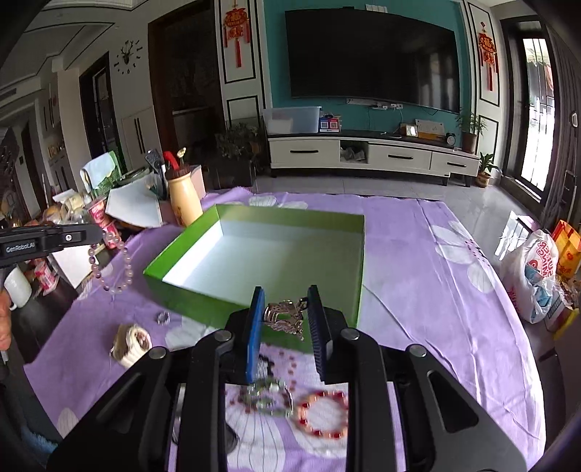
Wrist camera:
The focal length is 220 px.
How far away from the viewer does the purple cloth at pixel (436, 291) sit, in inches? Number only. 11.0
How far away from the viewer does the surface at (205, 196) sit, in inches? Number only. 24.8
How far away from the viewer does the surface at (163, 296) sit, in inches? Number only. 10.5
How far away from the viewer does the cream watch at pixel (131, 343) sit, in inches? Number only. 7.9
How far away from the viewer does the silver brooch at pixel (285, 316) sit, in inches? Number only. 4.5
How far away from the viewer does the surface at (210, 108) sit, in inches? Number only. 127.7
